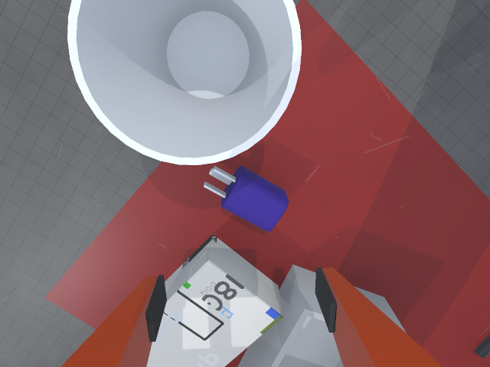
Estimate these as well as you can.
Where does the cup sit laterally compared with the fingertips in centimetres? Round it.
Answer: 3 to the left
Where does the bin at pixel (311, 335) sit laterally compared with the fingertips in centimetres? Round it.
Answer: 6 to the right
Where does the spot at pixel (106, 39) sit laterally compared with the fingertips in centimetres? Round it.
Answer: 5 to the left
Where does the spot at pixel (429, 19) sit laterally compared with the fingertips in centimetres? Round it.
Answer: 12 to the right
